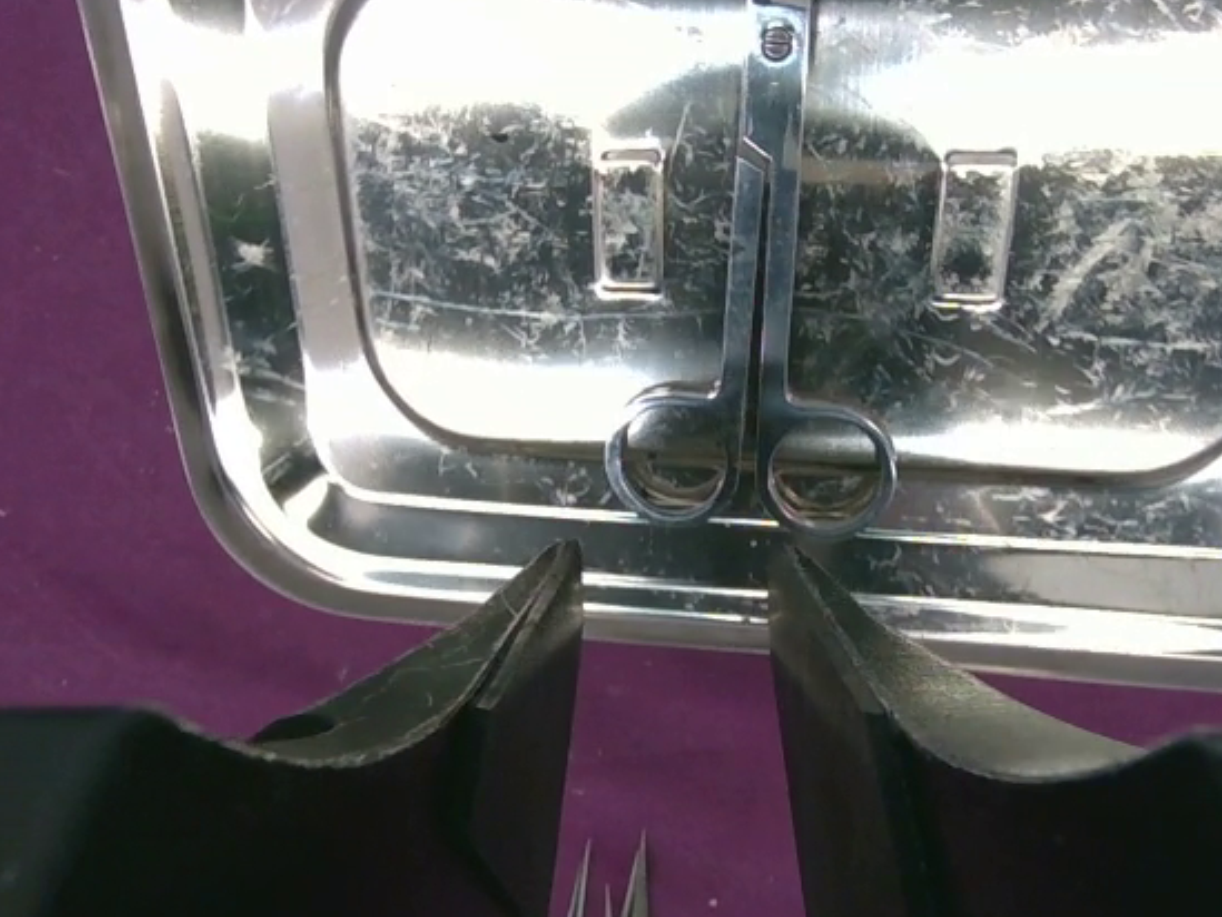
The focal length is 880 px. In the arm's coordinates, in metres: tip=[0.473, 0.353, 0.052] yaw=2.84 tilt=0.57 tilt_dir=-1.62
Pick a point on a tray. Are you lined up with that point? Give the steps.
Tray: pixel (196, 359)
Spot straight below the gripper: (699, 500)
Gap right in the image ≈ -0.107 m
Gap up in the image ≈ 0.027 m
Image right, in the arm's axes = (cos(yaw), sin(yaw)) = (cos(2.84), sin(2.84)) = (-0.955, 0.297)
Image up, in the arm's axes = (-sin(yaw), cos(yaw)) = (-0.297, -0.955)
Move = gap right · image right + gap up · image up = -0.107 · (-0.955, 0.297) + 0.027 · (-0.297, -0.955) = (0.094, -0.058) m
Target = tip + move = (0.473, 0.353) + (0.094, -0.058) = (0.567, 0.295) m
Distance to move = √(0.094² + (-0.058)²) = 0.110 m
Lined up (within 0.02 m)? 0.110 ≥ 0.02, so no
